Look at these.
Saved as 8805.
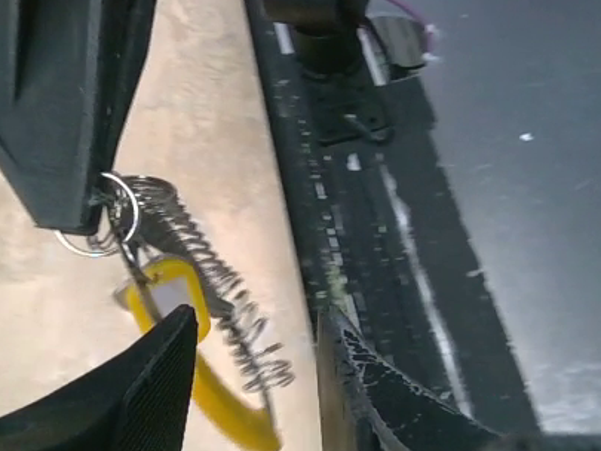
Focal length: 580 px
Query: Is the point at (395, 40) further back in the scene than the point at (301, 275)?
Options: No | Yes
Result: Yes
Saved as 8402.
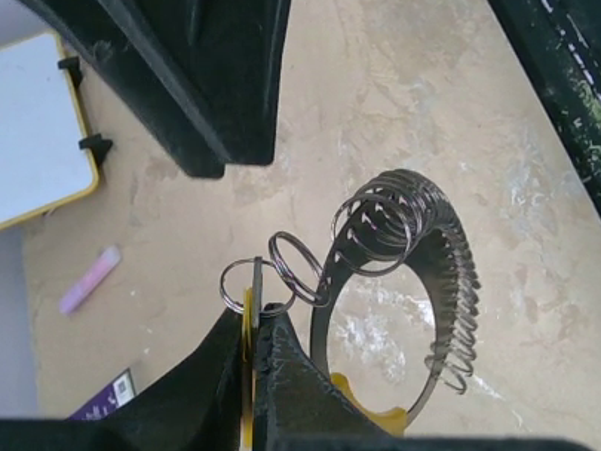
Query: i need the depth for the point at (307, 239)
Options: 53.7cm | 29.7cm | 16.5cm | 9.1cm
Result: 53.7cm
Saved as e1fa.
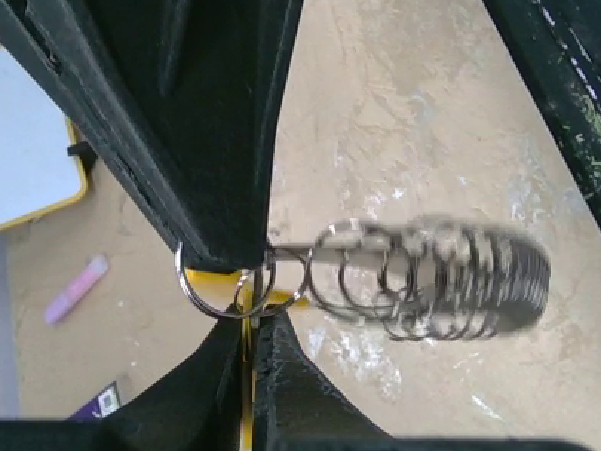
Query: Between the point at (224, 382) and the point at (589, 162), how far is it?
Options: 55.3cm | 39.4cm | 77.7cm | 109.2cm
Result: 39.4cm
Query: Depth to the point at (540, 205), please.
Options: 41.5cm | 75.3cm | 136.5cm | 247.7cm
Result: 41.5cm
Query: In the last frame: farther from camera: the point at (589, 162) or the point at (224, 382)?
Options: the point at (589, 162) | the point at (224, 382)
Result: the point at (589, 162)
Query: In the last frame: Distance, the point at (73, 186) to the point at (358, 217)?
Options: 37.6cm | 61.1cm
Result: 37.6cm
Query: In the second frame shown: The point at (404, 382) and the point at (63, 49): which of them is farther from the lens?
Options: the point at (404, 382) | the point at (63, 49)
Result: the point at (63, 49)
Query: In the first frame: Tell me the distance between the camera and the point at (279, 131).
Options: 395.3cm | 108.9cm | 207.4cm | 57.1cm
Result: 57.1cm
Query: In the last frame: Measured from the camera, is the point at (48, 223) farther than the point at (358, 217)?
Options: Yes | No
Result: Yes
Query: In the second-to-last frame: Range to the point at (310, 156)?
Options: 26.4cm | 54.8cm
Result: 54.8cm
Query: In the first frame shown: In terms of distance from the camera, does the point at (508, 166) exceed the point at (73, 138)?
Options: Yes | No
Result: Yes
